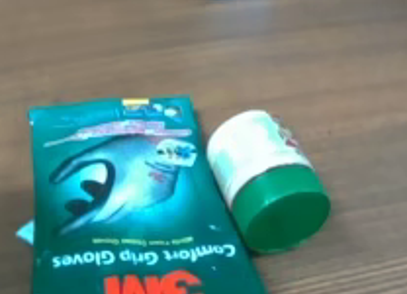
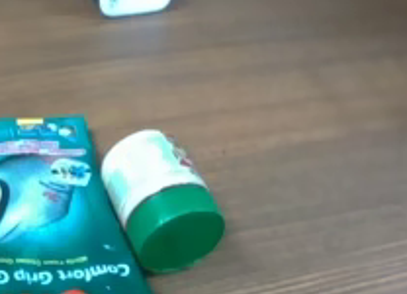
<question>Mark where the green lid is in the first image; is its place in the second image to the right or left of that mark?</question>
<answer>left</answer>
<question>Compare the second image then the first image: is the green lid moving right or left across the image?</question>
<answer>right</answer>
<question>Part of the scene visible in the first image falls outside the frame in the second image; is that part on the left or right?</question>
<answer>left</answer>
